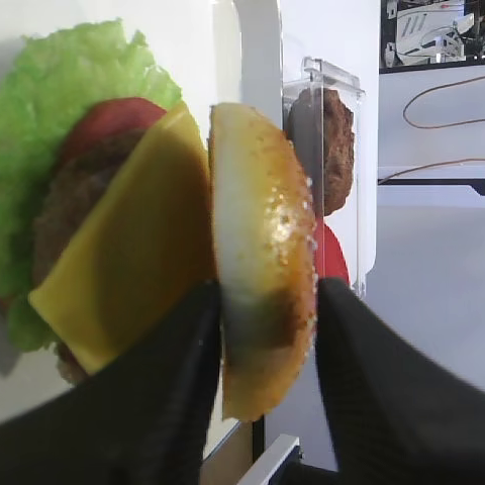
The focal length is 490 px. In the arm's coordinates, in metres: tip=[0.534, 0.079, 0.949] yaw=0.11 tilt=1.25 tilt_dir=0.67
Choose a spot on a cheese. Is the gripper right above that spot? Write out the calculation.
Cheese: at (133, 244)
Where the gripper would land: (50, 329)
Gap right in the image ≈ -0.005 m (measured parallel to the ground, though from here the point appears right of the landing spot)
Gap up in the image ≈ 0.023 m
Image right, in the arm's axes = (cos(yaw), sin(yaw)) = (cos(0.11), sin(0.11)) = (0.994, 0.110)
Image up, in the arm's axes = (-sin(yaw), cos(yaw)) = (-0.110, 0.994)
Move = gap right · image right + gap up · image up = -0.005 · (0.994, 0.110) + 0.023 · (-0.110, 0.994) = (-0.008, 0.022) m
Goal = tip + move = (0.534, 0.079) + (-0.008, 0.022) = (0.526, 0.101) m
Length of the move = √((-0.008)² + 0.022²) = 0.023 m
Lined up (within 0.02 m)? 0.023 ≥ 0.02, so no
